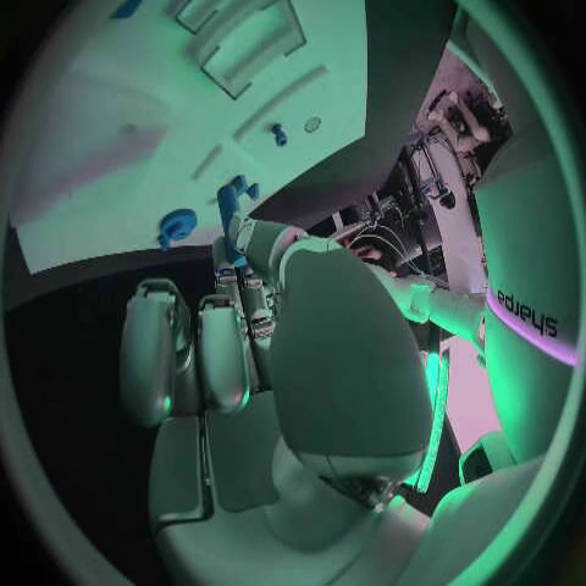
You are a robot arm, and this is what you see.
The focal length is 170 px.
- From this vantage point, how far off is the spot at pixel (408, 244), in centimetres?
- It's roughly 119.1 cm from the lens.
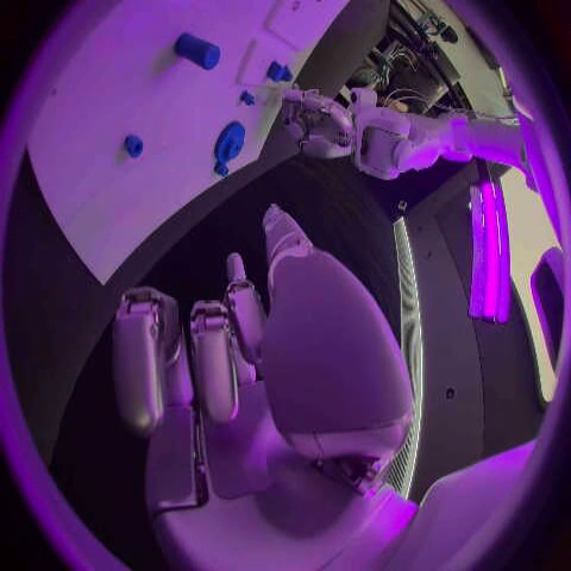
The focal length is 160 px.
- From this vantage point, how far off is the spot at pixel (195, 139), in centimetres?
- It's roughly 15.3 cm from the lens.
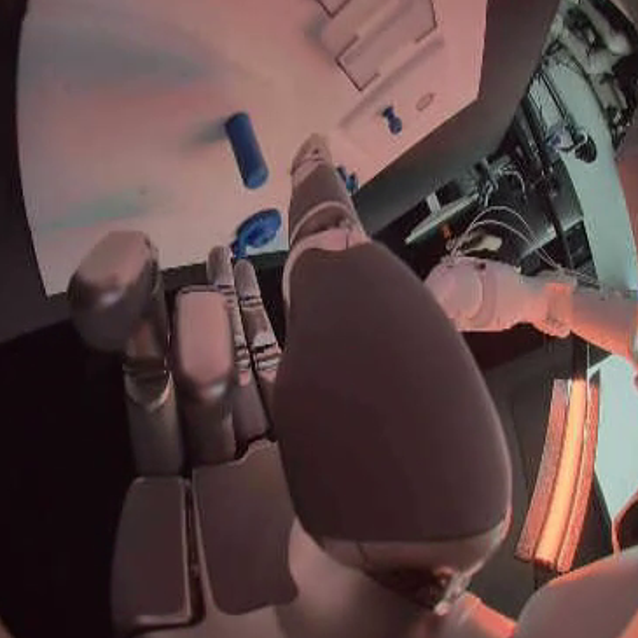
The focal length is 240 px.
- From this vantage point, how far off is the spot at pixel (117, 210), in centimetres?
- It's roughly 12.7 cm from the lens.
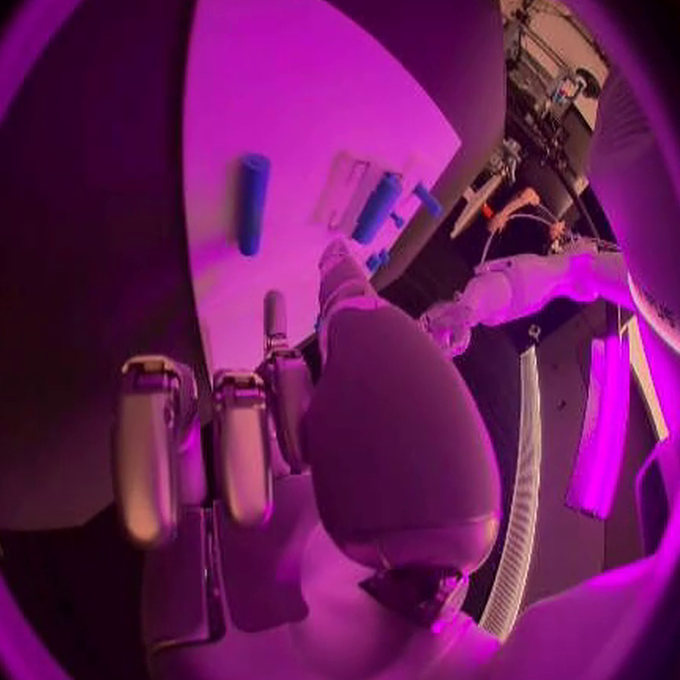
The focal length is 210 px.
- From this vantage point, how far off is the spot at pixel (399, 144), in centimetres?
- It's roughly 17.3 cm from the lens.
